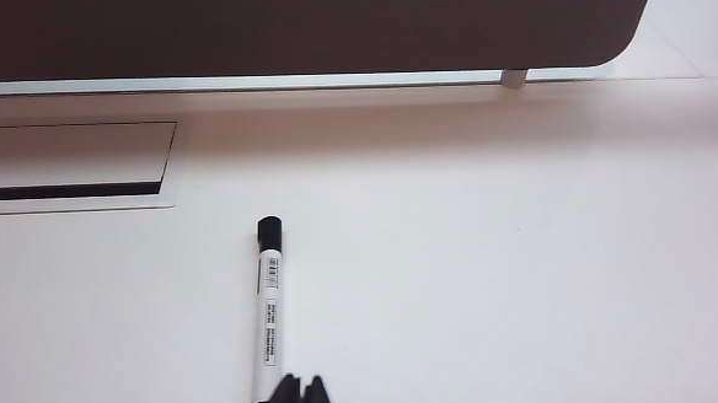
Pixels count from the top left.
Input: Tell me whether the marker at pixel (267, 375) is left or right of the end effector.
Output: Left, I think.
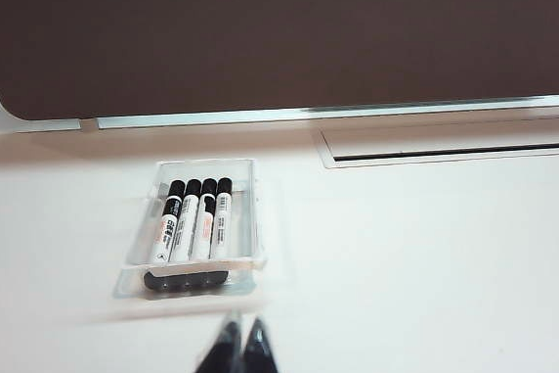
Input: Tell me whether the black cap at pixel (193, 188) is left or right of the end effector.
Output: Left, I think.
